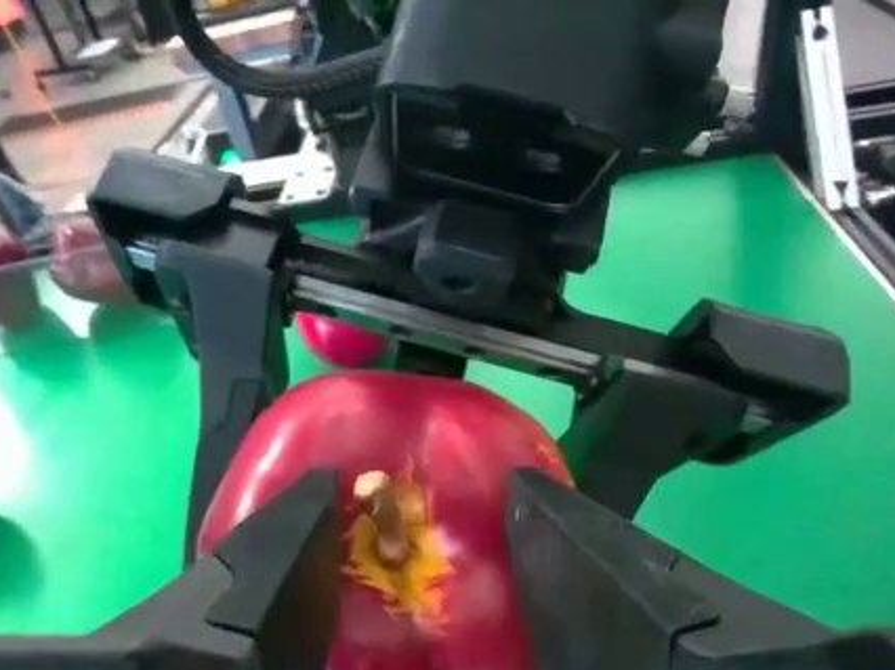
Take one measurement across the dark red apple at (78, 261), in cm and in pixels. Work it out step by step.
Actual span ≈ 7.6 cm
Opposite edges: (58, 225), (103, 304)
Apparent span = √((103 − 58)² + (304 − 225)²) = 91 px
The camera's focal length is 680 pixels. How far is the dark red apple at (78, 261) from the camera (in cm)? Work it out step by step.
Distance from the camera = focal length × actual span ÷ apparent span = 680 × 7.6 ÷ 91 = 56.8 cm
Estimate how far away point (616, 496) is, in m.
0.159
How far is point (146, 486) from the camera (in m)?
0.425
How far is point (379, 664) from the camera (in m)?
0.105
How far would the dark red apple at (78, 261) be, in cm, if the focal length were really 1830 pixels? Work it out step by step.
Distance from the camera = focal length × actual span ÷ apparent span = 1830 × 7.6 ÷ 91 = 152.8 cm
